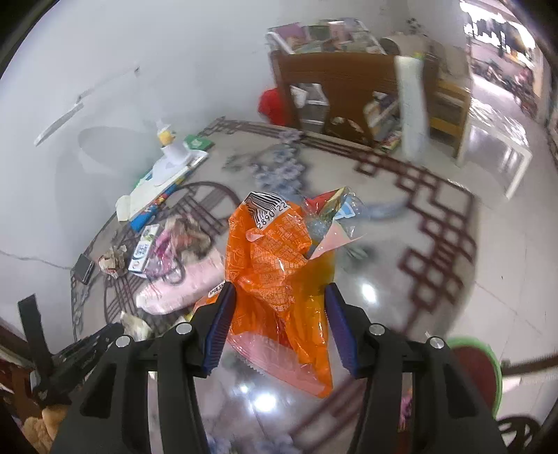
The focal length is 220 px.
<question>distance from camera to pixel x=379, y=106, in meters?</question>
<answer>0.983 meters.</answer>
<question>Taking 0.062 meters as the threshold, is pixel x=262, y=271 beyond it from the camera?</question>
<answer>yep</answer>
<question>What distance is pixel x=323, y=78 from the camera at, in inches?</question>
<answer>Estimated at 15.1 inches.</answer>
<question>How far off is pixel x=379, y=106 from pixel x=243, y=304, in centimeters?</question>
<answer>Around 131.4 centimeters, point to point.</answer>
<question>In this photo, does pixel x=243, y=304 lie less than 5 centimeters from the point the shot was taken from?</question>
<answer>nope</answer>
